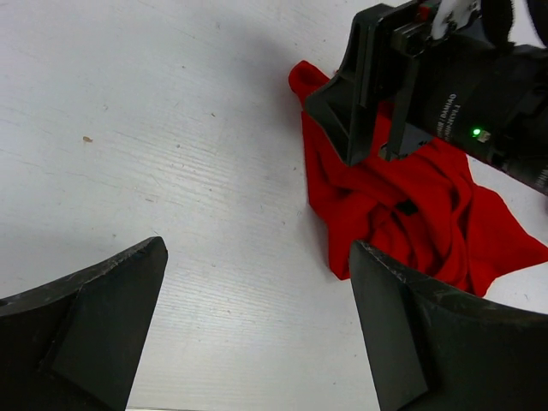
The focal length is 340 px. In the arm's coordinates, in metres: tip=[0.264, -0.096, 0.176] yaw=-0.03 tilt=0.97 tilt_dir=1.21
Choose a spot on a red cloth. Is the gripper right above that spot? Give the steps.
Red cloth: at (463, 239)
Going straight down, the gripper lands at: (183, 229)
Gap right in the picture ≈ 0.317 m
Gap up in the picture ≈ -0.017 m
Picture right, in the arm's axes = (cos(yaw), sin(yaw)) = (cos(-0.03), sin(-0.03)) = (1.000, -0.030)
Picture up, in the arm's axes = (-sin(yaw), cos(yaw)) = (0.030, 1.000)
Move = gap right × picture right + gap up × picture up = 0.317 × (1.000, -0.030) + (-0.017) × (0.030, 1.000) = (0.316, -0.027) m
New position = tip + move = (0.264, -0.096) + (0.316, -0.027) = (0.580, -0.123) m
Length of the move = √(0.316² + (-0.027)²) = 0.317 m
Lined up (within 0.02 m)? 0.317 ≥ 0.02, so no
